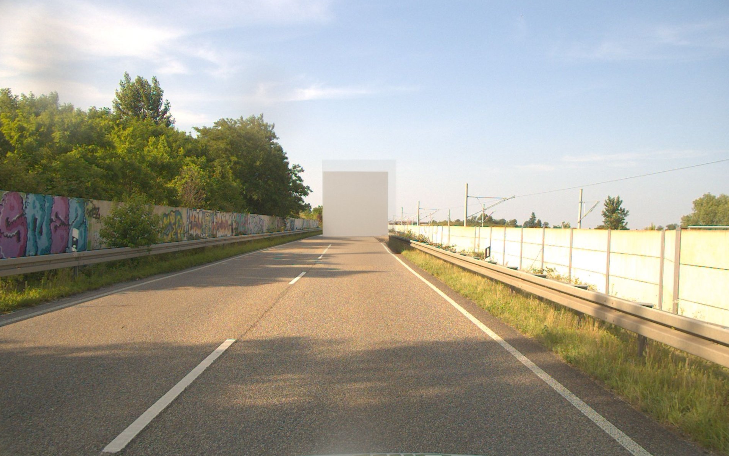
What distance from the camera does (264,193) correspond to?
60846 mm

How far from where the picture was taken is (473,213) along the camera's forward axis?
68034 millimetres

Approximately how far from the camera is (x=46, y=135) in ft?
65.6

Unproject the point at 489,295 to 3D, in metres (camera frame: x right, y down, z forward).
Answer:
(2.57, 1.32, 12.64)

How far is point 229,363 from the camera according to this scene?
270 inches

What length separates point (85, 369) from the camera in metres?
6.48

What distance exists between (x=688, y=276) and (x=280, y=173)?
48.5 metres

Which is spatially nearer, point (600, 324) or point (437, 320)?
point (600, 324)

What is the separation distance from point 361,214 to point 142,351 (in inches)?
970

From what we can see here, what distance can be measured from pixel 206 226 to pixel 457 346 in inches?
1176

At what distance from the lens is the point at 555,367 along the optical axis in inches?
269

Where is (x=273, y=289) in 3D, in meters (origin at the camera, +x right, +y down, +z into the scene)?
(-2.13, 1.36, 14.53)

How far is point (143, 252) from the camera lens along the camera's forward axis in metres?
18.6

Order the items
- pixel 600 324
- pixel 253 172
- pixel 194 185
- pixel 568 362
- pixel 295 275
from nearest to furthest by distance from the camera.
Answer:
pixel 568 362 → pixel 600 324 → pixel 295 275 → pixel 194 185 → pixel 253 172

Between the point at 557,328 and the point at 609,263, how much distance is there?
21.6m

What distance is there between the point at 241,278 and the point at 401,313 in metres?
7.70

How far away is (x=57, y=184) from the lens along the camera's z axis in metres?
18.2

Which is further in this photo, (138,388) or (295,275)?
(295,275)

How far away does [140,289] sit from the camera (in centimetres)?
1411

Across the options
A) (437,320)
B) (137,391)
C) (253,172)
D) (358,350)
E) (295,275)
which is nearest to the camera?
(137,391)

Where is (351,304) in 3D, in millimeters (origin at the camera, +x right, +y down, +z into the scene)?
(-249, 1396, 11834)

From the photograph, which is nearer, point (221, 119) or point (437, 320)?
point (437, 320)

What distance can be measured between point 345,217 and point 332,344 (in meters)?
24.0
